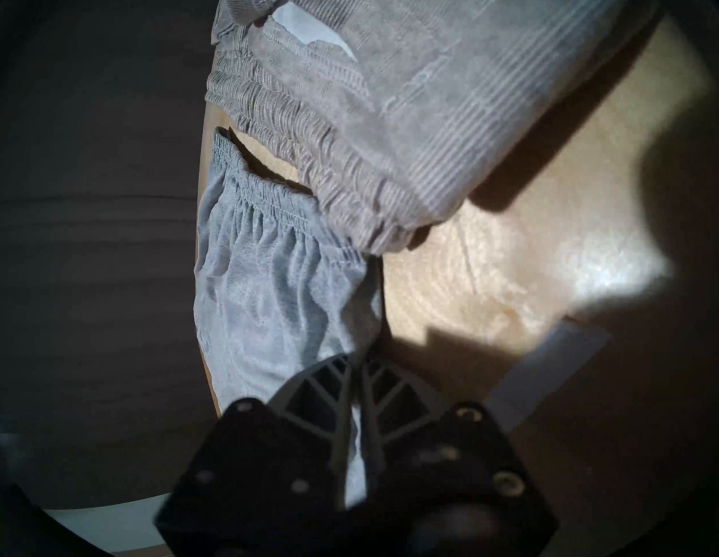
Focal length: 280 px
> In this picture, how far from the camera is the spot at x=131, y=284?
98.1 cm
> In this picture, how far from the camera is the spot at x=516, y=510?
4.3 cm
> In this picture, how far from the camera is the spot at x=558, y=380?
6.0 cm
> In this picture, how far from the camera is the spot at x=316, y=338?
13.2 cm
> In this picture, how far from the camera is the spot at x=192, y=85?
71.1 cm
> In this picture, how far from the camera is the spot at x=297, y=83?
10.1 cm
